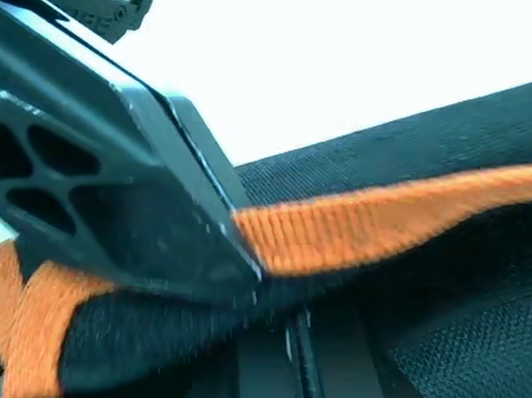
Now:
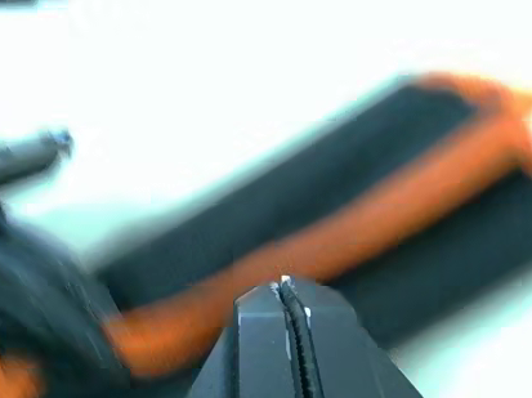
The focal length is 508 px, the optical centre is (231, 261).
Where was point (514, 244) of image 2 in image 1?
out of view
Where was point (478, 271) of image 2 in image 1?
out of view
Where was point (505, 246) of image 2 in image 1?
out of view
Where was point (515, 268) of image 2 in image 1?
out of view
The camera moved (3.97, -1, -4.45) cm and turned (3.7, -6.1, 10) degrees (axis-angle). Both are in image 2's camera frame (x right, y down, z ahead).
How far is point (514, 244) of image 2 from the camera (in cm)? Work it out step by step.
Match in image 1: out of view, so can't triangulate
Depth by eye ≈ 12.6 cm
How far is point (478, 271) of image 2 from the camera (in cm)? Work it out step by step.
Match in image 1: out of view, so can't triangulate
Depth by eye ≈ 12.5 cm
